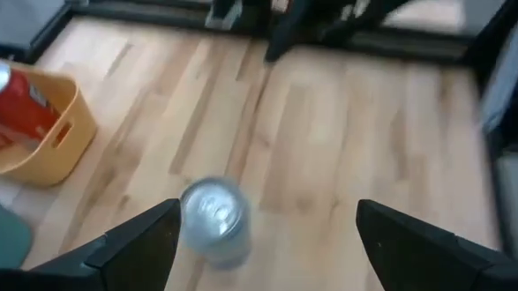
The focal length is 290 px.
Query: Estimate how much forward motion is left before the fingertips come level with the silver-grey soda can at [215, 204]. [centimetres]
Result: 11.3 centimetres
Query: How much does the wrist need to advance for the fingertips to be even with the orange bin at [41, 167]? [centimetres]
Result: 21.7 centimetres
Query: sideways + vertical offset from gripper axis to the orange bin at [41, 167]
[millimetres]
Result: left 253 millimetres and down 66 millimetres
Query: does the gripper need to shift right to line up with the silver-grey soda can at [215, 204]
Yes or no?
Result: no
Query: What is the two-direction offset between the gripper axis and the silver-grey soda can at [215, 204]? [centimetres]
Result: left 3.4 centimetres and down 5.8 centimetres
